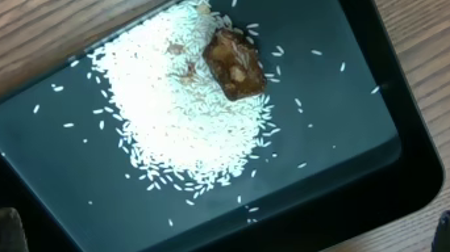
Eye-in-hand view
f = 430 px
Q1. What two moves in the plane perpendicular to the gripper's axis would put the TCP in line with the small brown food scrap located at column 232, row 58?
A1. 0.1in right and 0.9in down.

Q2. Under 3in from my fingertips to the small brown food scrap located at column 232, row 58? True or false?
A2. False.

